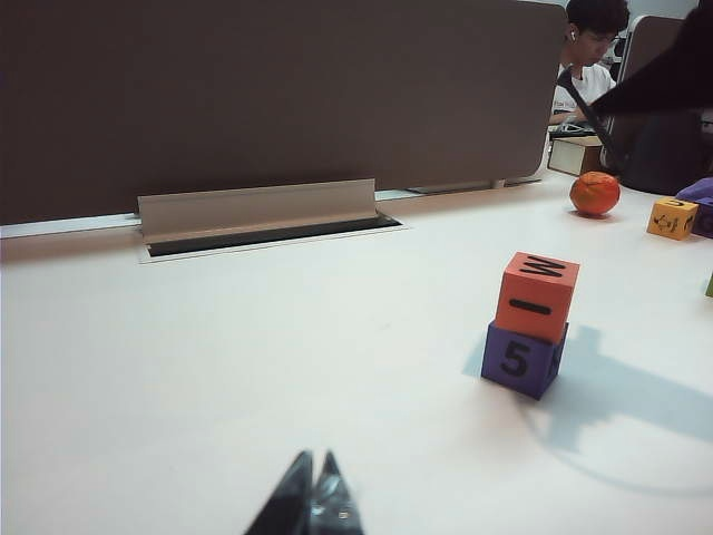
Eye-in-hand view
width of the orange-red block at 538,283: 2.0 in
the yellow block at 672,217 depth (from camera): 30.9 in
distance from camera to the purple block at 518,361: 16.1 in
